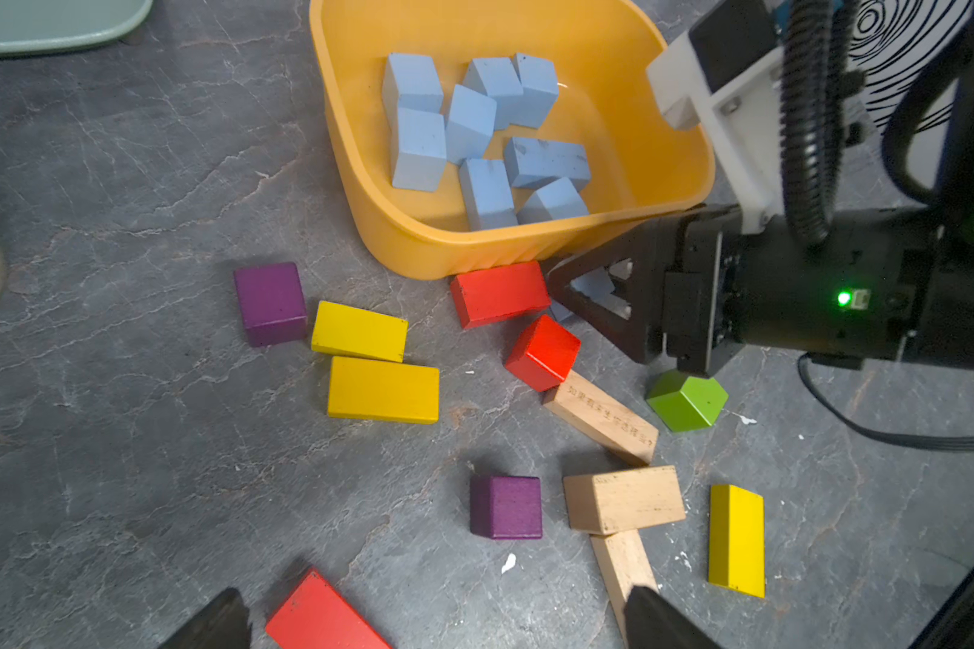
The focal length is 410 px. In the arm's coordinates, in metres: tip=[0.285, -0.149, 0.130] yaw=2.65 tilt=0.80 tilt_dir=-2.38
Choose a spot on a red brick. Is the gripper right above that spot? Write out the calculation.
Red brick: at (337, 641)
Spot straight below the gripper: (361, 539)
Offset right in the picture ≈ -0.011 m
Offset up in the picture ≈ -0.038 m
Picture right, in the arm's axes = (cos(yaw), sin(yaw)) = (cos(2.65), sin(2.65)) = (-0.882, 0.472)
Picture up, in the arm's axes = (-sin(yaw), cos(yaw)) = (-0.472, -0.882)
Move = offset right × picture right + offset up × picture up = -0.011 × (-0.882, 0.472) + (-0.038) × (-0.472, -0.882) = (0.028, 0.028) m
Goal = tip + move = (0.285, -0.149) + (0.028, 0.028) = (0.313, -0.121) m
Distance to move = √(0.028² + 0.028²) = 0.040 m
Lined up (within 0.02 m)? 0.040 ≥ 0.02, so no
